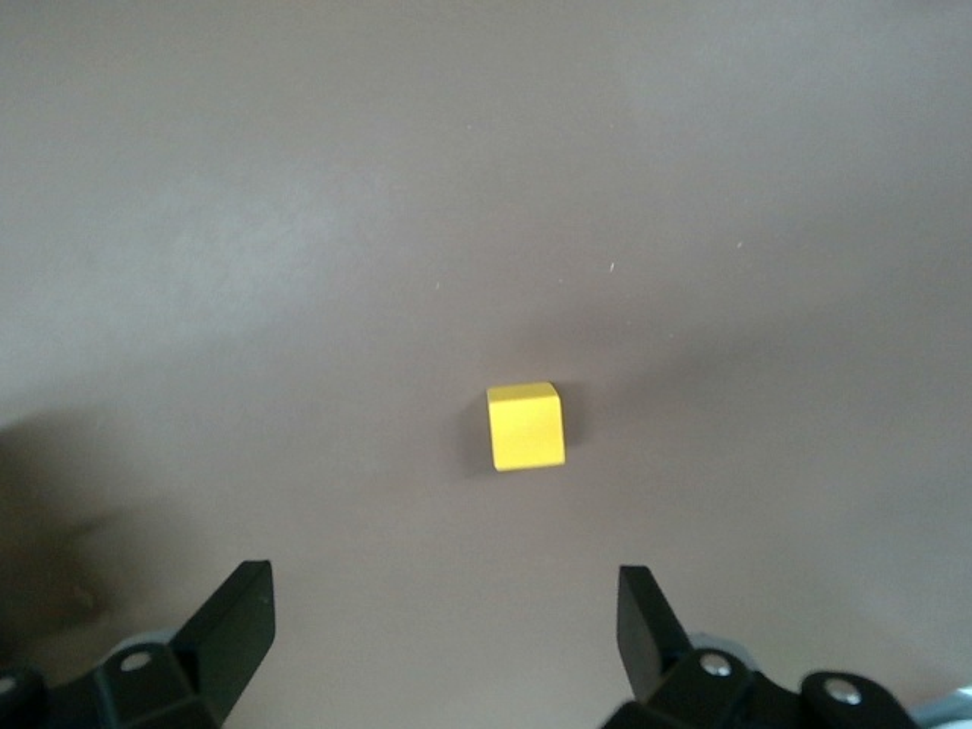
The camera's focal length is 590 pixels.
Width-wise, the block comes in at 5 centimetres.
